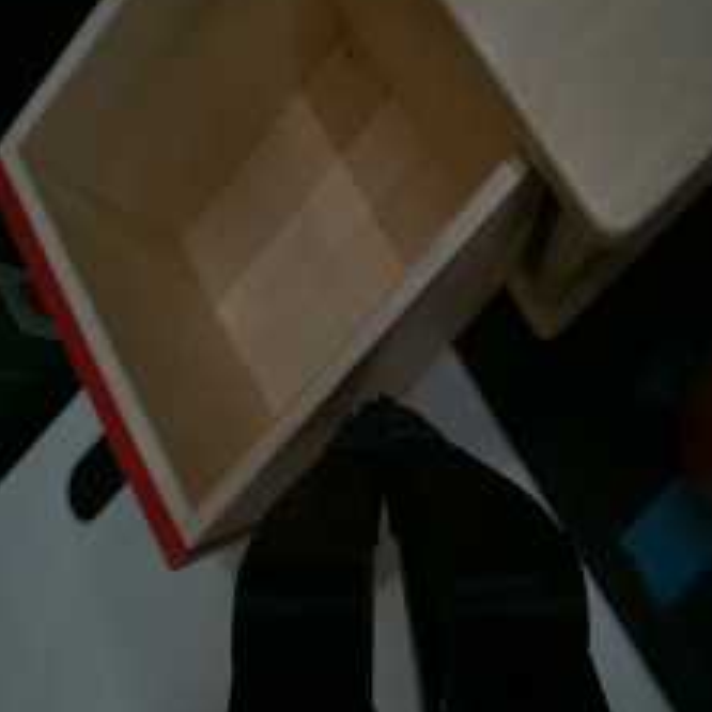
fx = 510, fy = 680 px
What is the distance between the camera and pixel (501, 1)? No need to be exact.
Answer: Looks like 0.11 m.
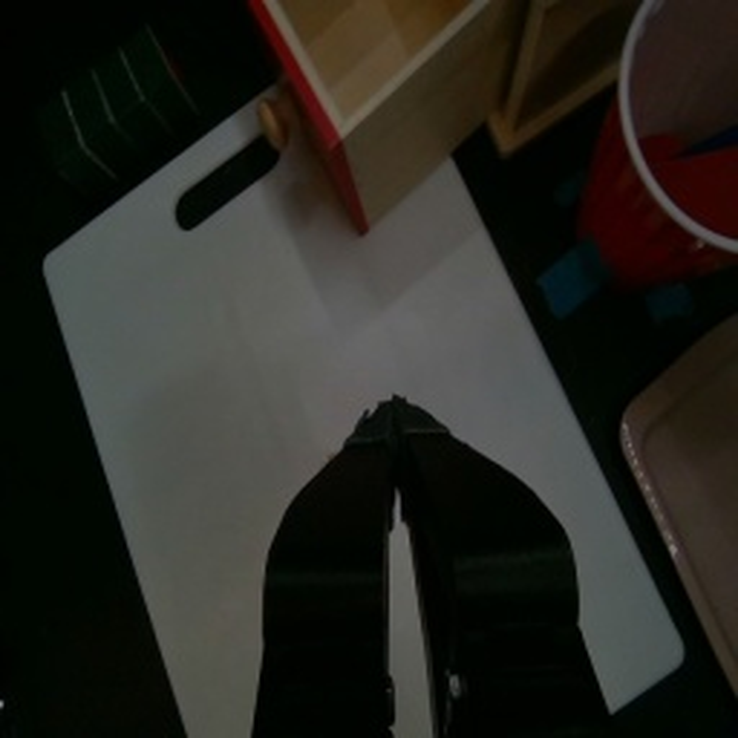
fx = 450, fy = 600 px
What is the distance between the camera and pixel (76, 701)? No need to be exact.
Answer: Looks like 0.28 m.
